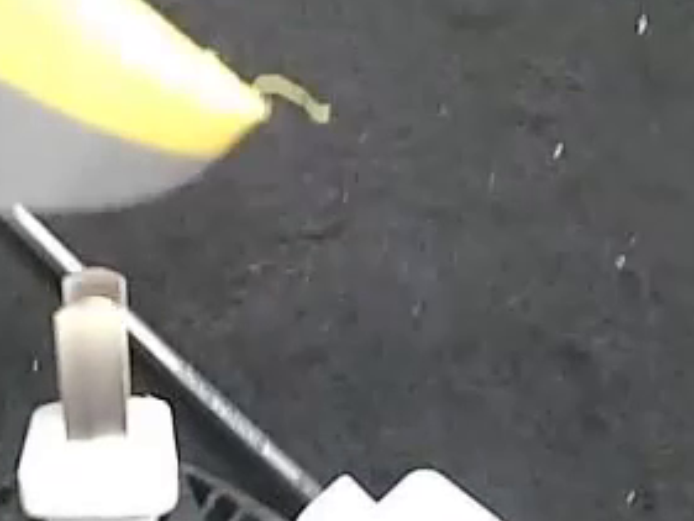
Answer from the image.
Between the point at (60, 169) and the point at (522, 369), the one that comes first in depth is the point at (60, 169).
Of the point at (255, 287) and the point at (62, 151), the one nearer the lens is the point at (62, 151).
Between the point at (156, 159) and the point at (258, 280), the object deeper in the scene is the point at (258, 280).
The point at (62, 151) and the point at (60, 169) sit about 0.2cm from each other.
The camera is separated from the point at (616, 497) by 19.9cm.
